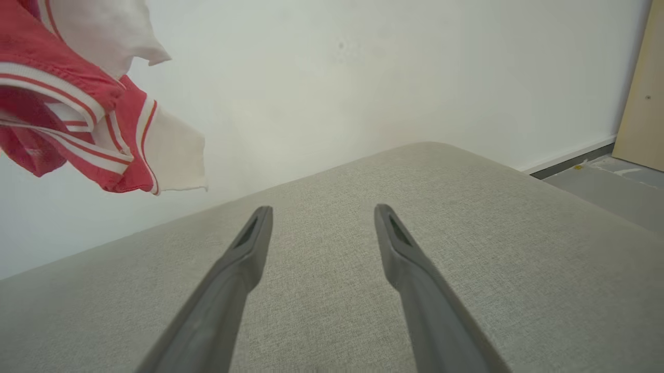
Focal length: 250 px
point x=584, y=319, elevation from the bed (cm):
0.0
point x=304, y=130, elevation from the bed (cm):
3.6
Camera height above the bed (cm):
18.6
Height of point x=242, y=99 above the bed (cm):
13.3
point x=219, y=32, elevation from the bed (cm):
25.9
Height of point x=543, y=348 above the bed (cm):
0.0
